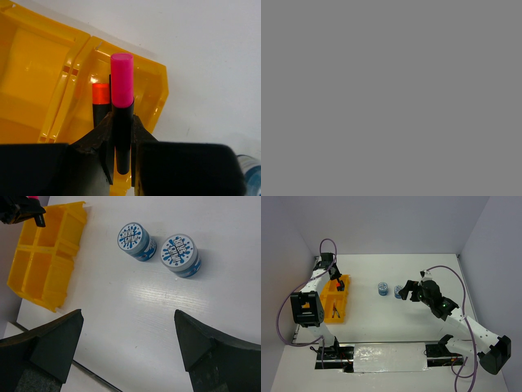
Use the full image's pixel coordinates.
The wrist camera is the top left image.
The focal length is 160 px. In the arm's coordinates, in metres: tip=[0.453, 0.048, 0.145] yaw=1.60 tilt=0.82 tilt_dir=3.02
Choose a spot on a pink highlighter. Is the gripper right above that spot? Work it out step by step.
Pink highlighter: pixel (121, 81)
Spot straight below the gripper: (123, 117)
Gap right in the image ≈ -0.007 m
Gap up in the image ≈ 0.031 m
Image right, in the arm's axes = (cos(yaw), sin(yaw)) = (cos(1.60), sin(1.60)) = (-0.029, 1.000)
Image up, in the arm's axes = (-sin(yaw), cos(yaw)) = (-1.000, -0.029)
Move = gap right × image right + gap up × image up = -0.007 × (-0.029, 1.000) + 0.031 × (-1.000, -0.029) = (-0.031, -0.008) m
Goal = tip + move = (0.453, 0.048) + (-0.031, -0.008) = (0.422, 0.040) m
Length of the move = √((-0.031)² + (-0.008)²) = 0.032 m
Lined up (within 0.02 m)? 0.032 ≥ 0.02, so no
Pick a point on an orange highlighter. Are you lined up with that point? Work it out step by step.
Orange highlighter: pixel (100, 100)
Spot straight below the gripper: (123, 117)
Gap right in the image ≈ -0.025 m
Gap up in the image ≈ 0.007 m
Image right, in the arm's axes = (cos(yaw), sin(yaw)) = (cos(1.60), sin(1.60)) = (-0.029, 1.000)
Image up, in the arm's axes = (-sin(yaw), cos(yaw)) = (-1.000, -0.029)
Move = gap right × image right + gap up × image up = -0.025 × (-0.029, 1.000) + 0.007 × (-1.000, -0.029) = (-0.006, -0.025) m
Goal = tip + move = (0.453, 0.048) + (-0.006, -0.025) = (0.447, 0.023) m
Length of the move = √((-0.006)² + (-0.025)²) = 0.026 m
Lined up (within 0.02 m)? 0.026 ≥ 0.02, so no
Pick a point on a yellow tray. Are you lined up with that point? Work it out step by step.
Yellow tray: pixel (37, 53)
Spot straight below the gripper: (123, 117)
Gap right in the image ≈ -0.123 m
Gap up in the image ≈ 0.078 m
Image right, in the arm's axes = (cos(yaw), sin(yaw)) = (cos(1.60), sin(1.60)) = (-0.029, 1.000)
Image up, in the arm's axes = (-sin(yaw), cos(yaw)) = (-1.000, -0.029)
Move = gap right × image right + gap up × image up = -0.123 × (-0.029, 1.000) + 0.078 × (-1.000, -0.029) = (-0.074, -0.125) m
Goal = tip + move = (0.453, 0.048) + (-0.074, -0.125) = (0.379, -0.077) m
Length of the move = √((-0.074)² + (-0.125)²) = 0.145 m
Lined up (within 0.02 m)? 0.145 ≥ 0.02, so no
